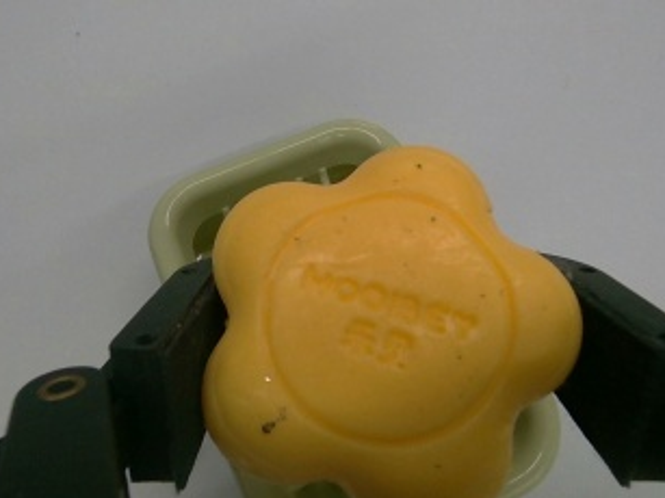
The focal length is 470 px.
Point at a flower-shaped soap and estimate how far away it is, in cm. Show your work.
Pixel: (403, 328)
Endpoints: (231, 319), (577, 345)
Span in the image = sqrt((577 - 231)^2 + (345 - 319)^2) = 347 px
True span: about 4.9 cm
Distance = focal length * true span / span in the image = 470 * 4.9 / 347 = 6.6 cm
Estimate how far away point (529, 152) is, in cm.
19.1
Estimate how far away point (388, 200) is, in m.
0.07
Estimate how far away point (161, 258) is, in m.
0.14
